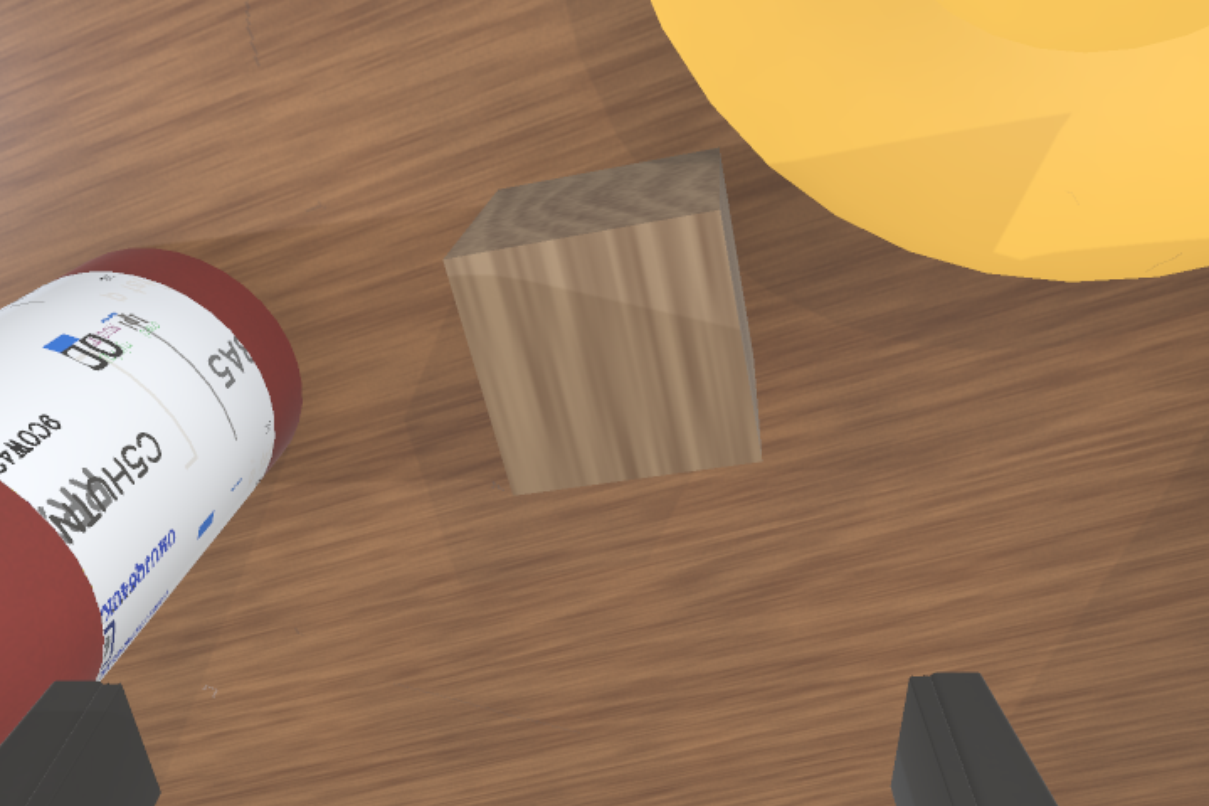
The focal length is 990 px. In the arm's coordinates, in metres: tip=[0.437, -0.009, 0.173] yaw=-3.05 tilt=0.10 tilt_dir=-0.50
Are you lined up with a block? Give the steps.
Block: pixel (611, 325)
Where the gripper would land: (609, 359)
Offset right in the picture ≈ 0.001 m
Offset up in the picture ≈ 0.006 m
Picture right, in the arm's axes = (cos(yaw), sin(yaw)) = (cos(-3.05), sin(-3.05)) = (-0.996, -0.091)
Picture up, in the arm's axes = (-sin(yaw), cos(yaw)) = (0.091, -0.996)
Move = offset right · picture right + offset up · picture up = 0.001 · (-0.996, -0.091) + 0.006 · (0.091, -0.996) = (0.000, -0.006) m
New position = tip + move = (0.437, -0.009) + (0.000, -0.006) = (0.437, -0.015) m
Distance to move = √(0.000² + (-0.006)²) = 0.006 m
Lined up (within 0.02 m)? 0.006 < 0.02, so yes
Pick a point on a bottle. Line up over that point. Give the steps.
Bottle: pixel (76, 482)
Where the gripper would land: (609, 359)
Offset right in the picture ≈ -0.074 m
Offset up in the picture ≈ -0.009 m
Picture right, in the arm's axes = (cos(yaw), sin(yaw)) = (cos(-3.05), sin(-3.05)) = (-0.996, -0.091)
Picture up, in the arm's axes = (-sin(yaw), cos(yaw)) = (0.091, -0.996)
Move = offset right · picture right + offset up · picture up = -0.074 · (-0.996, -0.091) + (-0.009) · (0.091, -0.996) = (0.073, 0.016) m
New position = tip + move = (0.437, -0.009) + (0.073, 0.016) = (0.510, 0.007) m
Distance to move = √(0.073² + 0.016²) = 0.075 m
Lined up before moving (within 0.02 m)? 0.075 ≥ 0.02, so no
